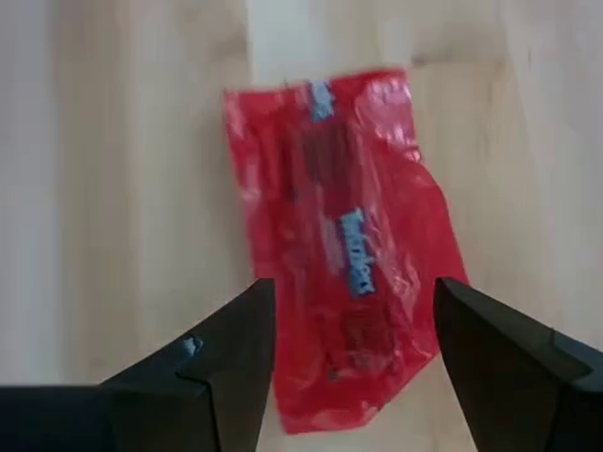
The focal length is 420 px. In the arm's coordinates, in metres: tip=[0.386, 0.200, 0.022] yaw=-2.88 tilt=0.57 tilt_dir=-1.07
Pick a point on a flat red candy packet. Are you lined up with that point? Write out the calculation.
Flat red candy packet: at (342, 245)
Where the gripper would land: (370, 302)
Gap right in the image ≈ -0.009 m
Gap up in the image ≈ 0.018 m
Image right, in the arm's axes = (cos(yaw), sin(yaw)) = (cos(-2.88), sin(-2.88)) = (-0.966, -0.259)
Image up, in the arm's axes = (-sin(yaw), cos(yaw)) = (0.259, -0.966)
Move = gap right × image right + gap up × image up = -0.009 × (-0.966, -0.259) + 0.018 × (0.259, -0.966) = (0.013, -0.015) m
Goal = tip + move = (0.386, 0.200) + (0.013, -0.015) = (0.399, 0.185) m
Distance to move = √(0.013² + (-0.015)²) = 0.01985 m
Lined up (within 0.02 m)? 0.01985 < 0.02, so yes
